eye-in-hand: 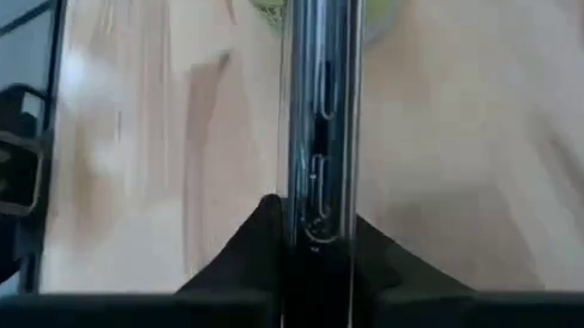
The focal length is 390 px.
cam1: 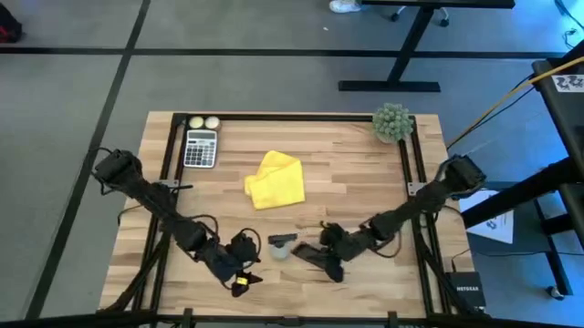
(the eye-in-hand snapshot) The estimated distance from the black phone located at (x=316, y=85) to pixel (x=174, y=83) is 16.3 cm.
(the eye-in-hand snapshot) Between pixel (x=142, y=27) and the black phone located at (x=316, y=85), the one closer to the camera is the black phone located at (x=316, y=85).
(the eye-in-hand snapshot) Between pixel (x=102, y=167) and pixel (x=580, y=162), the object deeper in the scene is pixel (x=102, y=167).
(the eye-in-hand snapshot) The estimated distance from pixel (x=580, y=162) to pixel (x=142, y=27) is 23.1 cm.
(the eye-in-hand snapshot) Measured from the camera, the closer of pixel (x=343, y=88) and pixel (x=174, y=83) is pixel (x=343, y=88).
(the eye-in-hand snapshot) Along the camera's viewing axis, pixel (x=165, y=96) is 21.0 cm out.
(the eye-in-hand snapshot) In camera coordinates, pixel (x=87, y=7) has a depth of 26.3 cm.
